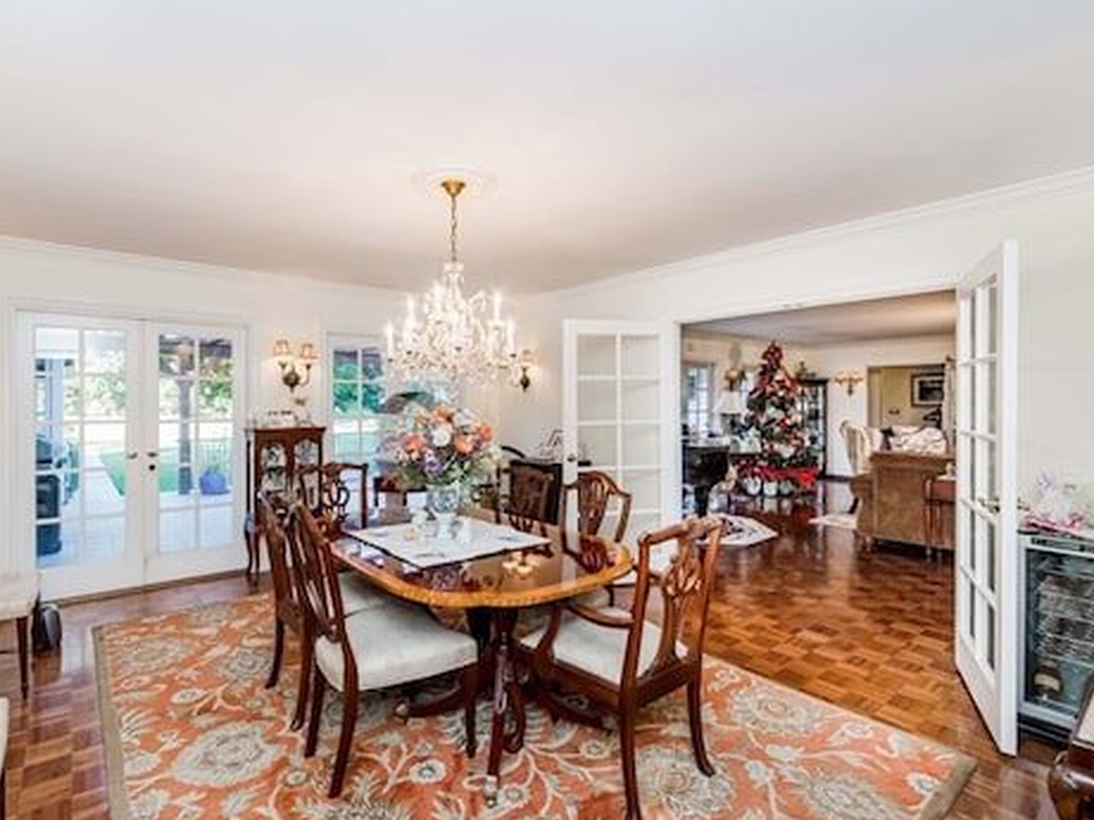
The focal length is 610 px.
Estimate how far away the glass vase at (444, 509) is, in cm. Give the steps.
Edges: (448, 483), (448, 537)
True span ≈ 25.5 cm
Span in the image = 537 - 483 = 54 px
Distance = focal length * true span / span in the image = 610 * 25.5 / 54 = 288.1 cm
